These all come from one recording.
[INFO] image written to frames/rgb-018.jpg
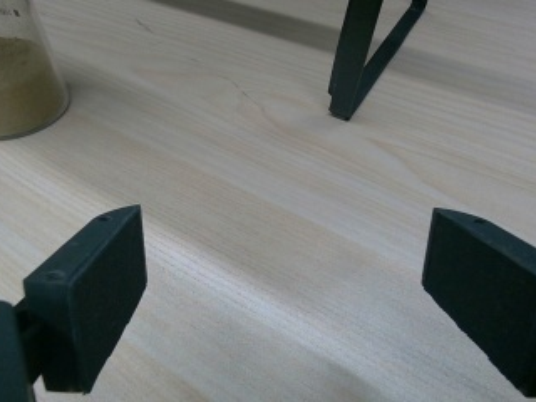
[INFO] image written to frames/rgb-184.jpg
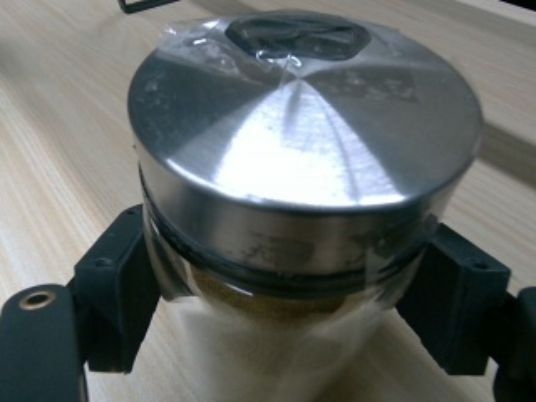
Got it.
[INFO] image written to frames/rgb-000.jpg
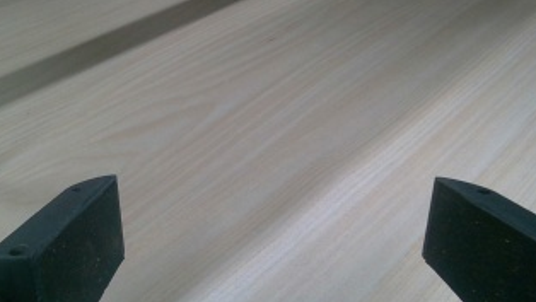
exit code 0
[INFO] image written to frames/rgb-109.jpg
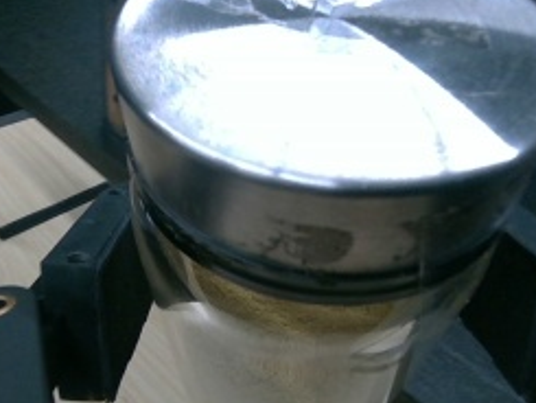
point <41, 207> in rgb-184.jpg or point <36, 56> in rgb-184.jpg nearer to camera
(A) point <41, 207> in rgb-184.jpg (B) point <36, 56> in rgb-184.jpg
A

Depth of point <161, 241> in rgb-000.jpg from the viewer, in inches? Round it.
5 inches.

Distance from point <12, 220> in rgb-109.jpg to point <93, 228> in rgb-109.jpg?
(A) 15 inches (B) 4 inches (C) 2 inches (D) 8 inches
A

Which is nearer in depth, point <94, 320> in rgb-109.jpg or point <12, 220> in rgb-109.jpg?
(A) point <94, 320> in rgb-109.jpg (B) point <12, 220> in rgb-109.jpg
A

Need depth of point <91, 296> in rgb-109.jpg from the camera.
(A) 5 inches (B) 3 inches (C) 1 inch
B

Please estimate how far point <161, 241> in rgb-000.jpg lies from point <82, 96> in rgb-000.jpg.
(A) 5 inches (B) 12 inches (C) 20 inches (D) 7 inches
A

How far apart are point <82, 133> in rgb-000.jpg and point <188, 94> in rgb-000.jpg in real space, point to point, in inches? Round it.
2 inches.

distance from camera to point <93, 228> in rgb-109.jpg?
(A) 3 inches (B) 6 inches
A

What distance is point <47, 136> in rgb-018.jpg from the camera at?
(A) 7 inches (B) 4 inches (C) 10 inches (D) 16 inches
B

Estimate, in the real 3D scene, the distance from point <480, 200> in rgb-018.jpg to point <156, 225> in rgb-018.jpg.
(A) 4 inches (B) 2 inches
A

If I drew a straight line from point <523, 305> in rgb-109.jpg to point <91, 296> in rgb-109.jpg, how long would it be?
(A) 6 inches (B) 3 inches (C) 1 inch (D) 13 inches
B

